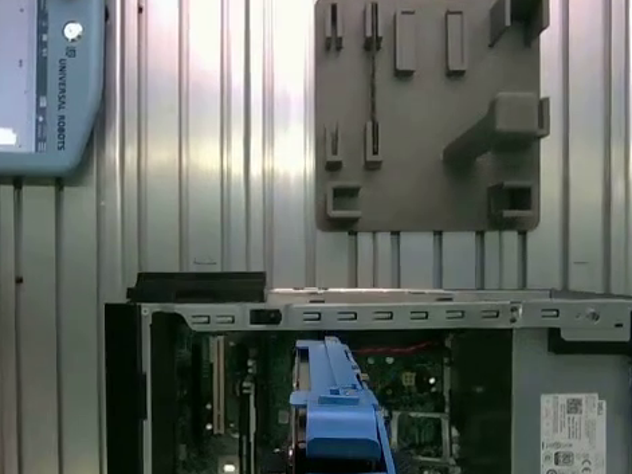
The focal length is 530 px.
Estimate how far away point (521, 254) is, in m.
0.50
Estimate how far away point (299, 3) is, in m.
0.50
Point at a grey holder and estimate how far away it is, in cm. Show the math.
Location: (432, 117)
Opposite edges: (316, 110), (548, 110)
Apparent span = 548 - 316 = 232 px
Actual span ≈ 20.3 cm
Distance = focal length * actual span / apparent span = 530 * 20.3 / 232 = 46.4 cm
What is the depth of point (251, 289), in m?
0.35
